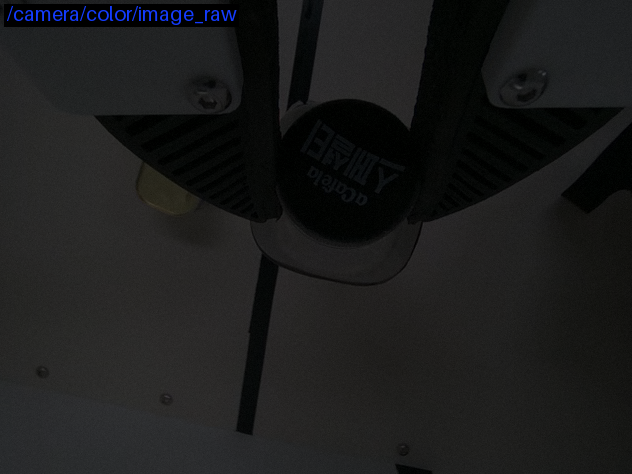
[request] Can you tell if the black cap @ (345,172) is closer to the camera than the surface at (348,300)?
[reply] Yes.
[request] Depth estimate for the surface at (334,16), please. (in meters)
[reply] 0.337 m.
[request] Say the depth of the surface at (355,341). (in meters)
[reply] 0.388 m.
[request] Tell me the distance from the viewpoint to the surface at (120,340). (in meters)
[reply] 0.407 m.
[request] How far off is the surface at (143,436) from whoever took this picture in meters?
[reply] 0.385 m.
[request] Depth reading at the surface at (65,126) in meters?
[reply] 0.373 m.
